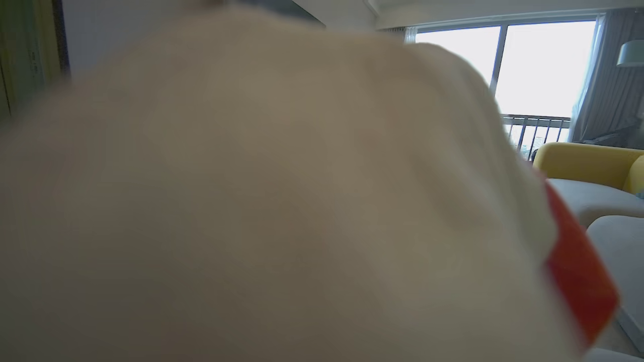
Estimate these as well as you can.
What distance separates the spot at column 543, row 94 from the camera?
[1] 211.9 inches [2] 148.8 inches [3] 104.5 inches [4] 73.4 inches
3
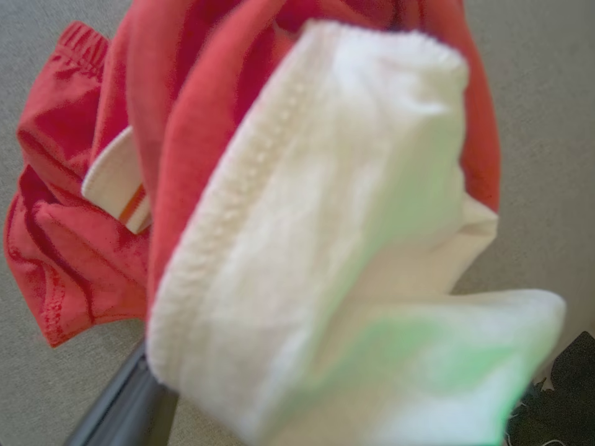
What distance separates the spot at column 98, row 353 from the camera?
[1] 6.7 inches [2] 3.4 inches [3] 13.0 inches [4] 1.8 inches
1
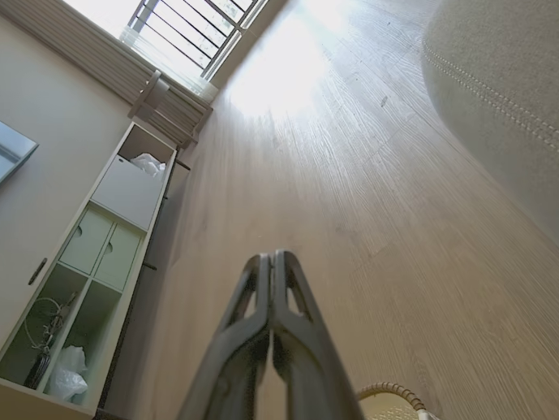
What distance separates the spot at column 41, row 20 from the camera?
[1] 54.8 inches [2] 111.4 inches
2
